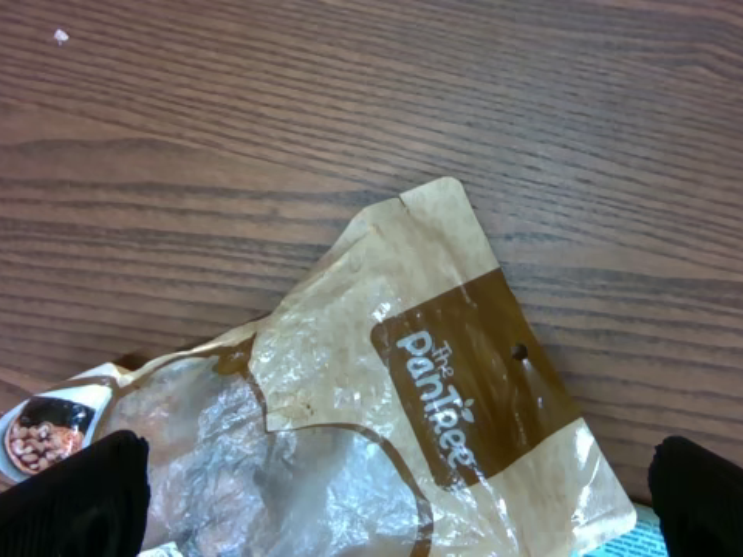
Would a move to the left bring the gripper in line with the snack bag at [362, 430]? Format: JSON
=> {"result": true}
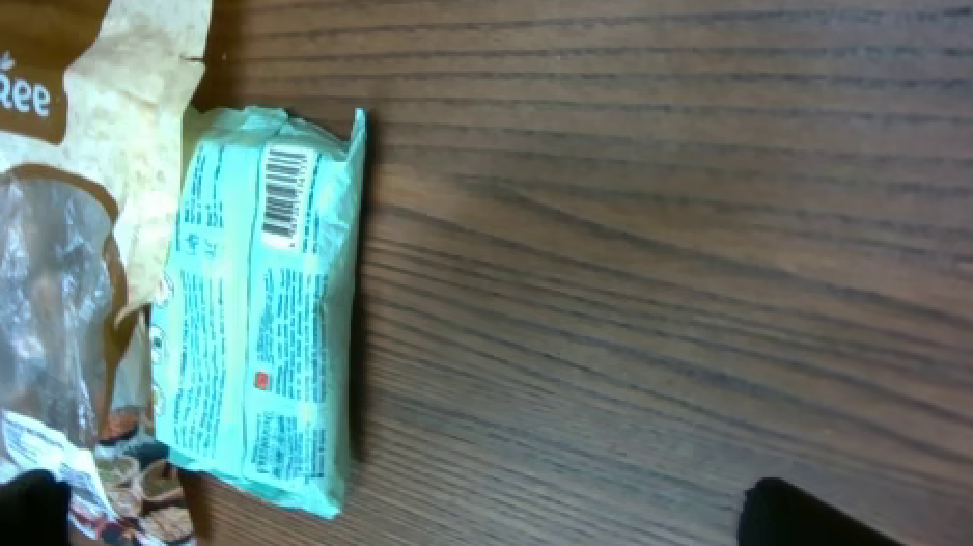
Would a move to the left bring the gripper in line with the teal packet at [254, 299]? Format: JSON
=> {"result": true}
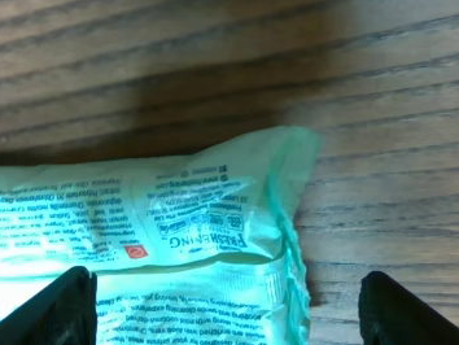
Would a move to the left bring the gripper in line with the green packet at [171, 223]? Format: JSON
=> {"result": true}
